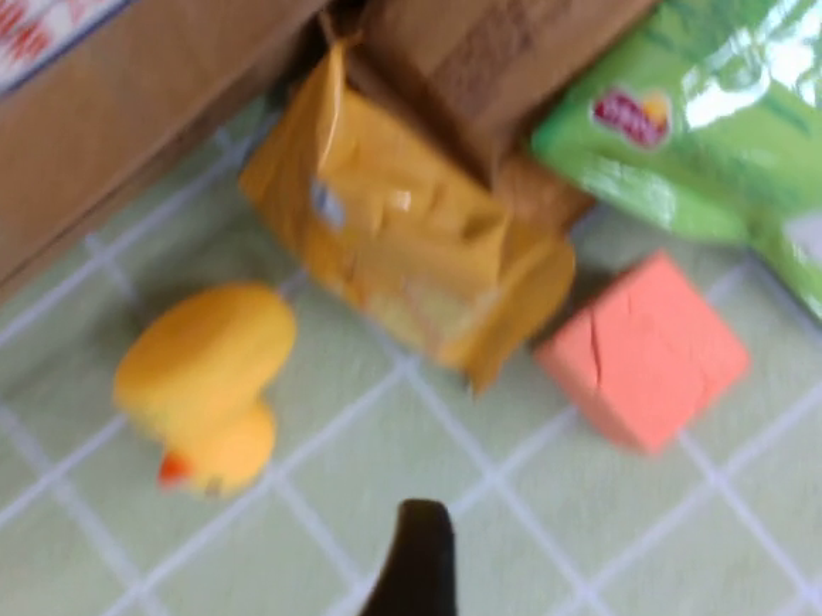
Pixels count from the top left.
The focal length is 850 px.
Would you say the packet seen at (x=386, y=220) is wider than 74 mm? no
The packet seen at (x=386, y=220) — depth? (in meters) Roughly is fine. 0.20 m
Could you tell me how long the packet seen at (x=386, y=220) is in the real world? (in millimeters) 82 mm
